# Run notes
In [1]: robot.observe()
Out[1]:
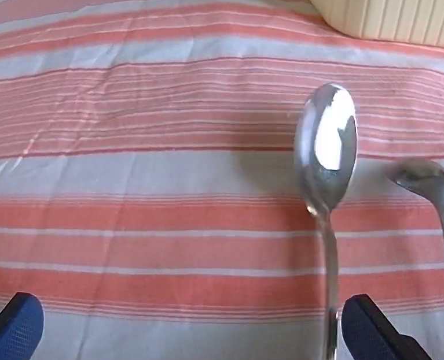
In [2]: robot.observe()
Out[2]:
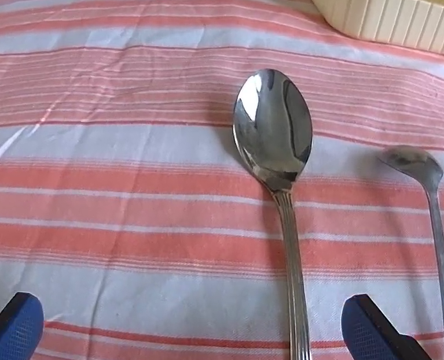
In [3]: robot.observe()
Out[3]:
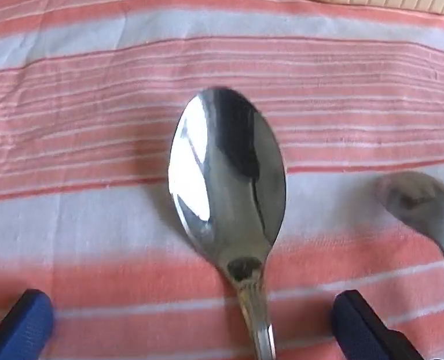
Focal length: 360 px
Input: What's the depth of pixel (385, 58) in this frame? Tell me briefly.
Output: Looks like 177 millimetres.
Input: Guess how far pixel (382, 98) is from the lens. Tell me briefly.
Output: Approximately 161 millimetres.
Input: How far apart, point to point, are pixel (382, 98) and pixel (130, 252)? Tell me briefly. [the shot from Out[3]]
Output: Straight line: 136 millimetres.
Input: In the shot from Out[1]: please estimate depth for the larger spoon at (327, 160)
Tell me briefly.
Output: Looks like 141 millimetres.
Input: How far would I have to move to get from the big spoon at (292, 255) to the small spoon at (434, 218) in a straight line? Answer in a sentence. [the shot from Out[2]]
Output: It comes to 82 millimetres.
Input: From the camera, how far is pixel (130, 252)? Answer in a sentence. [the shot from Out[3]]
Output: I'd say 116 millimetres.
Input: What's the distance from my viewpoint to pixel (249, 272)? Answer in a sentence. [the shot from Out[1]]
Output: It's 132 millimetres away.
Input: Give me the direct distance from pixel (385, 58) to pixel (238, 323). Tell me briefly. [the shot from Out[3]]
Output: Straight line: 159 millimetres.
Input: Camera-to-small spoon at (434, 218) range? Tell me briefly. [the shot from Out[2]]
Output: Close to 158 millimetres.
